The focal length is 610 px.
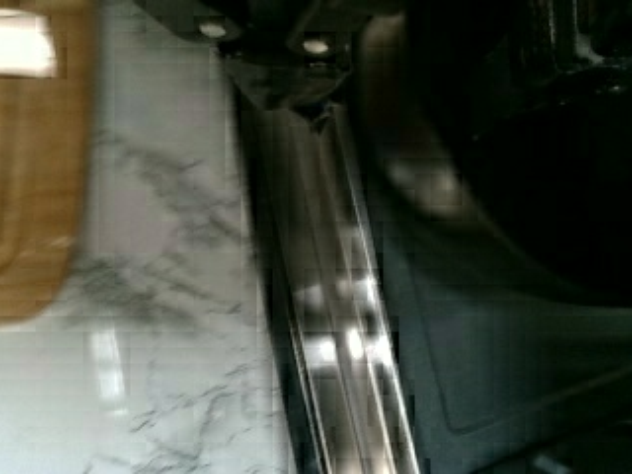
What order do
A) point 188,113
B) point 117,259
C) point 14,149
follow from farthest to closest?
1. point 188,113
2. point 117,259
3. point 14,149

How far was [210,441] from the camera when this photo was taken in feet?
0.73

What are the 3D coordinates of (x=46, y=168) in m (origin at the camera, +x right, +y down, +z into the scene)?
(-0.089, -0.023, 0.199)

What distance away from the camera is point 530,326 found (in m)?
0.26

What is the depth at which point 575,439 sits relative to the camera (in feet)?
0.83

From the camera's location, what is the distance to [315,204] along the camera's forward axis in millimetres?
212

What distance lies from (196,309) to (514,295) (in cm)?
13.2

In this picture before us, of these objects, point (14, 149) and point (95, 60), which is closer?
point (14, 149)

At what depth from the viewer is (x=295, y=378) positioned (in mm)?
204

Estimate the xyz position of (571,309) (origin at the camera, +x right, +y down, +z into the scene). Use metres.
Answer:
(0.114, 0.032, 0.279)

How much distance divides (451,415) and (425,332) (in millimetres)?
32

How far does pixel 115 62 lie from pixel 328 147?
92mm

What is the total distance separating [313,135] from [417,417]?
108 millimetres

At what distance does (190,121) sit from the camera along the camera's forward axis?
0.803 ft

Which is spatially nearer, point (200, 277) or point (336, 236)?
point (336, 236)

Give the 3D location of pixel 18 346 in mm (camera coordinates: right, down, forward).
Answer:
(-99, 37, 200)

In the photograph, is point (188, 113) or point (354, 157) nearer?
point (354, 157)

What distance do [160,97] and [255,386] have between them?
120 millimetres

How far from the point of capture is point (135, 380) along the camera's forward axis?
0.709 feet

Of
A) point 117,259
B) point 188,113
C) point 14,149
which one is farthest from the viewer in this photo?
point 188,113

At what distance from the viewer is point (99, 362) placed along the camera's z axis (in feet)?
0.69

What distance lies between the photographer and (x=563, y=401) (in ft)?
0.86

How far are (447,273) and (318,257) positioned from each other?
6.0 cm
